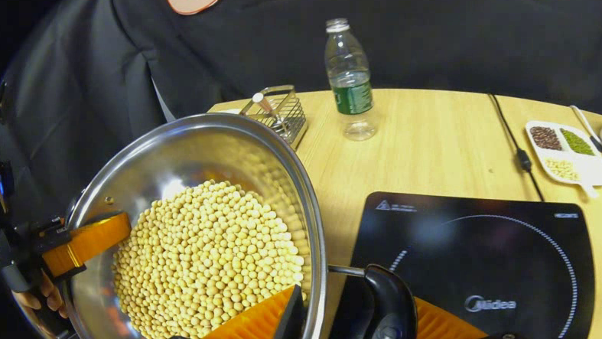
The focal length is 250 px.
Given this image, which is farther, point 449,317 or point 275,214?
point 275,214

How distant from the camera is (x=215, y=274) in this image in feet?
0.531

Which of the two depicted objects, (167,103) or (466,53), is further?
(167,103)

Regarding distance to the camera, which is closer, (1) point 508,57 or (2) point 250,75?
(1) point 508,57

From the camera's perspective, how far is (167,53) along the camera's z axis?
0.559 m

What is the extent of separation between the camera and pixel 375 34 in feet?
1.304

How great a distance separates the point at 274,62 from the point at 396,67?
0.891ft

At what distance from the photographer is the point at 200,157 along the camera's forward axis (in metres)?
0.203

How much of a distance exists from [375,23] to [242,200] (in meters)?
0.431

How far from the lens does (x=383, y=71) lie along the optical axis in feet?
1.511

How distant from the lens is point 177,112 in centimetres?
73.7

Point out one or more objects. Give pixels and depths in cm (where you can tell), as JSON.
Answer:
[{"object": "divided dish", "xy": [567, 151]}, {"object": "beans", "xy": [207, 259], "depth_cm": 17.0}, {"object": "pot", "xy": [200, 163], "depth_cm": 20.8}]

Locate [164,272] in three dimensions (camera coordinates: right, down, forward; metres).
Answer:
(-0.122, 0.096, 0.169)

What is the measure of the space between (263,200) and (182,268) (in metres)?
0.097

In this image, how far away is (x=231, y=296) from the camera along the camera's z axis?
15.0 cm

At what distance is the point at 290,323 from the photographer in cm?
9.5

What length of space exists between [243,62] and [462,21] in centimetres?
49.0

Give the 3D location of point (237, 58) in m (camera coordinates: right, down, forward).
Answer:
(-0.164, -0.305, 0.528)
